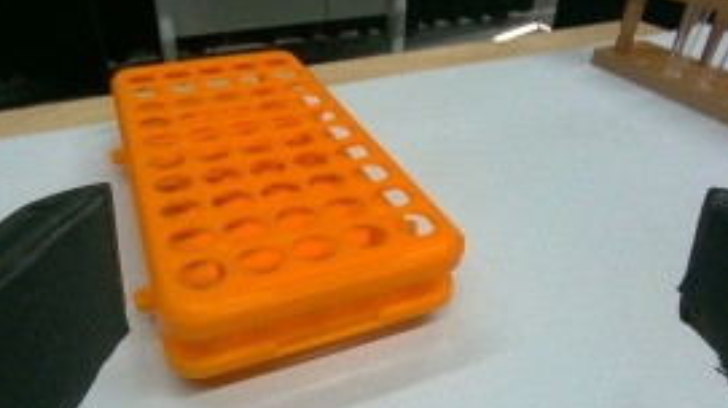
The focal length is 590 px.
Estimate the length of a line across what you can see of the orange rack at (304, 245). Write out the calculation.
Physical size ≈ 12.5 cm
Edges: (140, 226), (417, 186)
Size in pixels = sqrt((417 - 140)^2 + (226 - 186)^2) = 280 px
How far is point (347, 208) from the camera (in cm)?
26.3
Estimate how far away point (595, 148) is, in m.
0.410
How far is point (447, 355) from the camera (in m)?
0.252
